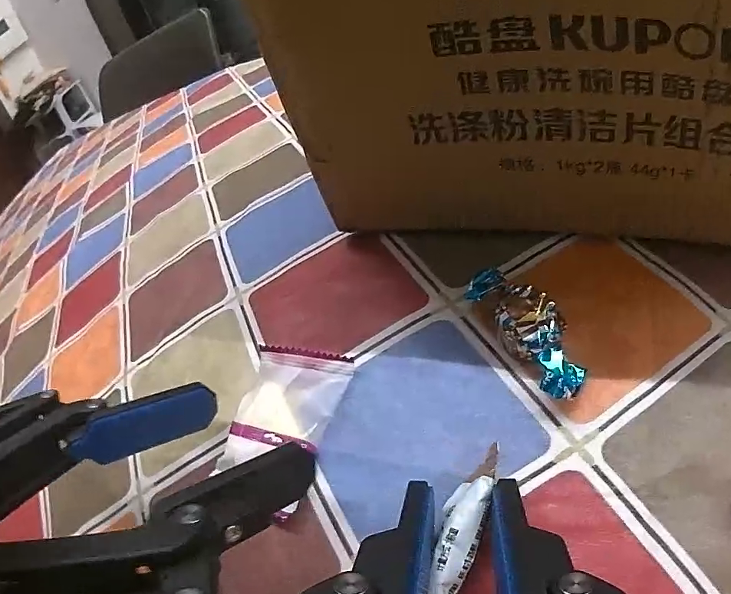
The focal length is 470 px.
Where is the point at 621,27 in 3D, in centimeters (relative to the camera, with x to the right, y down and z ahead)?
(6.8, -8.3, 10.8)

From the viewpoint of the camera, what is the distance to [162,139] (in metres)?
0.500

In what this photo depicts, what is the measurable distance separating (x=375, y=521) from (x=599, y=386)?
83 millimetres

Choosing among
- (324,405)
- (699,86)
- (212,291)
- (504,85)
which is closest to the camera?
(699,86)

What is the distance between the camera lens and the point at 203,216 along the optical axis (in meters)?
0.308

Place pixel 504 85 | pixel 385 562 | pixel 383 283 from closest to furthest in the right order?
pixel 385 562, pixel 504 85, pixel 383 283

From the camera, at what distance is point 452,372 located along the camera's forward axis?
6.24 inches

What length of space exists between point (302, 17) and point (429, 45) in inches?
1.80

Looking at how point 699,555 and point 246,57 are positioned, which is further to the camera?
point 246,57

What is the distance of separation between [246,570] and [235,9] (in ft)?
5.843

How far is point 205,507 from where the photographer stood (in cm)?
10.4

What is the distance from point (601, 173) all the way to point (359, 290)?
0.355 ft

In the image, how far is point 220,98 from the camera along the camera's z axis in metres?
0.525

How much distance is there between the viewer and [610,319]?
151 millimetres

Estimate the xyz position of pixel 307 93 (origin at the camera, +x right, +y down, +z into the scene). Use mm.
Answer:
(-25, -77, 169)

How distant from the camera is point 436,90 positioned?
151 millimetres

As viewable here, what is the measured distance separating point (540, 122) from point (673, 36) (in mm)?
55

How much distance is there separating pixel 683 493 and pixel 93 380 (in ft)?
0.930

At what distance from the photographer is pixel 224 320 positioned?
223 mm

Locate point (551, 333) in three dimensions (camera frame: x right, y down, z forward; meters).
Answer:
(0.059, 0.011, 0.141)

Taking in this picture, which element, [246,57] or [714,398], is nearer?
[714,398]

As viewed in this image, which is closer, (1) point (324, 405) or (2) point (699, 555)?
(2) point (699, 555)

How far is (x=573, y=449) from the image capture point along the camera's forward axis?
0.411ft
